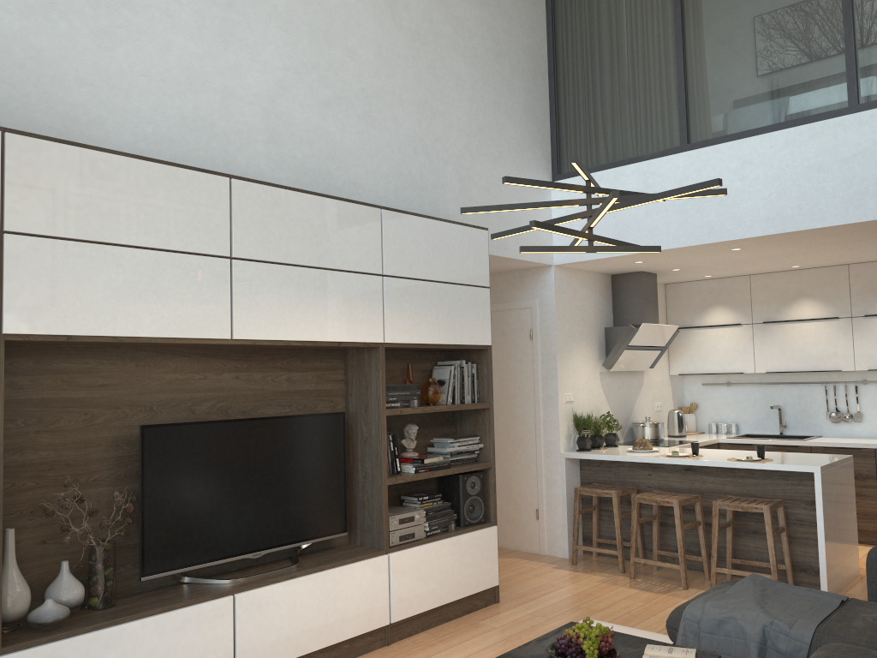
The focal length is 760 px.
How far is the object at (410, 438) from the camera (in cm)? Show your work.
Opposite edges: (410, 423), (409, 457)
Physical span ≈ 21.3 cm
Apparent span = √((410 − 409)² + (457 − 423)²) = 34 px
Distance from the camera = focal length × physical span ÷ apparent span = 760 × 21.3 ÷ 34 = 476.1 cm
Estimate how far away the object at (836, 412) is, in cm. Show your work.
Opposite edges: (844, 383), (844, 421)
Physical span ≈ 35.0 cm
Apparent span = 421 − 383 = 38 px
Distance from the camera = focal length × physical span ÷ apparent span = 760 × 35.0 ÷ 38 = 700.0 cm
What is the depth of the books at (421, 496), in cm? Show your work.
Opposite edges: (400, 497), (442, 497)
Physical span ≈ 26.0 cm
Apparent span = 442 − 400 = 42 px
Distance from the camera = focal length × physical span ÷ apparent span = 760 × 26.0 ÷ 42 = 470.5 cm
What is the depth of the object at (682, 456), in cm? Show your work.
Opposite edges: (660, 456), (703, 456)
Physical span ≈ 32.6 cm
Apparent span = 703 − 660 = 43 px
Distance from the camera = focal length × physical span ÷ apparent span = 760 × 32.6 ÷ 43 = 576.2 cm
